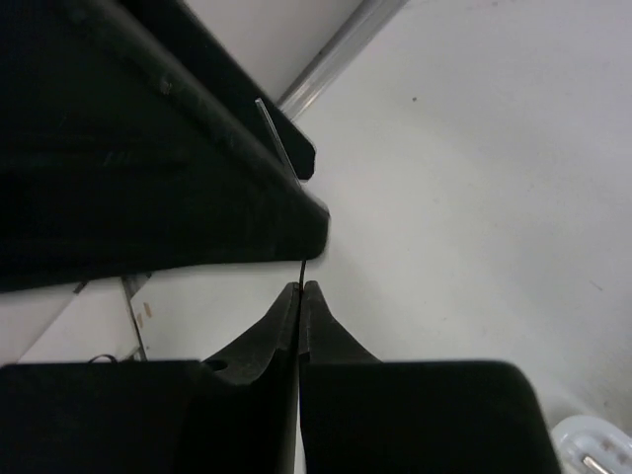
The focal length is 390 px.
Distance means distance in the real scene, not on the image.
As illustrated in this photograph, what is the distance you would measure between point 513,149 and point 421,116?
0.366 feet

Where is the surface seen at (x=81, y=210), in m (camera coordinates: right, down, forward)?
(-0.048, -0.006, 0.079)

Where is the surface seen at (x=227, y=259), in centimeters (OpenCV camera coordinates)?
(-2.1, 0.4, 8.9)

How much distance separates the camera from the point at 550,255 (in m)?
0.311

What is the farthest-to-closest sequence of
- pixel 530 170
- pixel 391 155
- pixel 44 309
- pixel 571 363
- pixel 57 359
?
pixel 44 309 → pixel 57 359 → pixel 391 155 → pixel 530 170 → pixel 571 363

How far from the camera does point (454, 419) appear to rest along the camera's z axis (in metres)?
0.031

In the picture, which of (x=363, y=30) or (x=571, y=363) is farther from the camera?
(x=363, y=30)

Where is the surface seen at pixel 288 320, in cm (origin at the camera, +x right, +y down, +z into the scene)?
(-0.8, 2.1, 10.3)

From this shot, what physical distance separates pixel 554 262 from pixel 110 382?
0.343 meters

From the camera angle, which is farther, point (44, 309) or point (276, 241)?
point (44, 309)

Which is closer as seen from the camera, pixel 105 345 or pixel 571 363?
pixel 571 363

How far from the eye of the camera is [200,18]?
1.712 ft

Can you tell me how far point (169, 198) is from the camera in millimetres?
81

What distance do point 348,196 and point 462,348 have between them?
0.670 ft

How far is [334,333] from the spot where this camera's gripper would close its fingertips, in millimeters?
57

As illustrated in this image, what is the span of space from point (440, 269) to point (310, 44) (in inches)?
17.98

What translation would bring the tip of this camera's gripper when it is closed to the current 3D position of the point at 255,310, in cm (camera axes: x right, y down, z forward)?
(-6.7, 6.2, 30.2)

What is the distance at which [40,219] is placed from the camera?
0.079 m

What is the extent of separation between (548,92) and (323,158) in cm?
24.7

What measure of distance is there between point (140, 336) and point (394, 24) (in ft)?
1.806

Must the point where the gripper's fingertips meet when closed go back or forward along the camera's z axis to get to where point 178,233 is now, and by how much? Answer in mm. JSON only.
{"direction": "back", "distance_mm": 65}

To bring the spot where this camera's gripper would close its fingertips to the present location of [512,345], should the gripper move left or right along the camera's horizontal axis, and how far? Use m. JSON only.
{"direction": "right", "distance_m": 0.156}

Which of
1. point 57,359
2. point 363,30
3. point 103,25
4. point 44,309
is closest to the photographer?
point 103,25

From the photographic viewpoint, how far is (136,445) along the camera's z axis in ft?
0.097

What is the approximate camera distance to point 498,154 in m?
0.367

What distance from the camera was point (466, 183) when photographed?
14.70 inches

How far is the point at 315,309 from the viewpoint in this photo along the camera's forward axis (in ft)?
0.366
